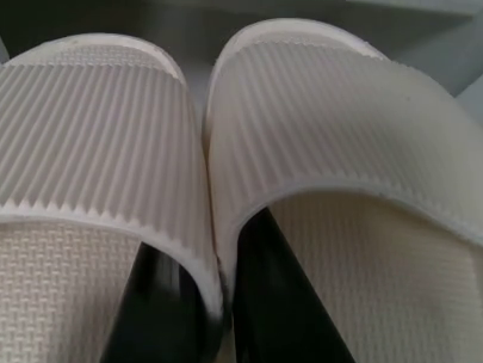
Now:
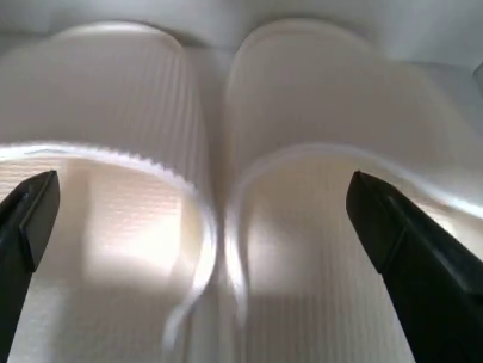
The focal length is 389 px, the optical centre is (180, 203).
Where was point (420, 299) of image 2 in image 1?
on the gripper
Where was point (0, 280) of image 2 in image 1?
on the gripper
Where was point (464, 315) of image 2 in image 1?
on the gripper
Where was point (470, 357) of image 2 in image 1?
on the gripper
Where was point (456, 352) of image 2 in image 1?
on the gripper
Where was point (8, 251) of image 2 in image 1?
on the gripper
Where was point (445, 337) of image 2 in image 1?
on the gripper
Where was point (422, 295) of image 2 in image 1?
on the gripper
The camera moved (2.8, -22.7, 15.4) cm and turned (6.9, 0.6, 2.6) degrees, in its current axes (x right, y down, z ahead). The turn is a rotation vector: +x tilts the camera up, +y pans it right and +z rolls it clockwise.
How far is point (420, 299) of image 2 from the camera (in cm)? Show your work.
In image 1: it moves with the camera, so can't triangulate
Depth by eye ≈ 8.7 cm
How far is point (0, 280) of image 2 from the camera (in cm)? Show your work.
In image 1: it moves with the camera, so can't triangulate
Depth by eye ≈ 8.5 cm
